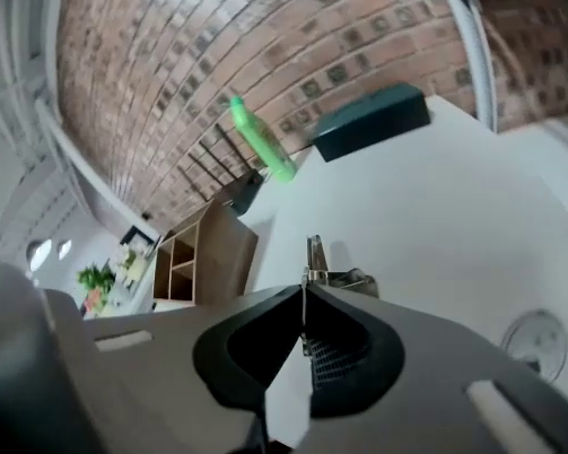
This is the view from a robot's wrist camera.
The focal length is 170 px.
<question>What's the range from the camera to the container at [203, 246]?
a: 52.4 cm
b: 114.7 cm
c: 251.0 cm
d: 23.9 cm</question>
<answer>d</answer>
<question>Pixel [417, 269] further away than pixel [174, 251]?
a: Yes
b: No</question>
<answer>b</answer>
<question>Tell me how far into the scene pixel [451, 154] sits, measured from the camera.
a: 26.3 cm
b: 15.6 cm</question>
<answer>b</answer>
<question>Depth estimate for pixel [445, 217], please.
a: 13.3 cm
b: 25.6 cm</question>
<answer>a</answer>
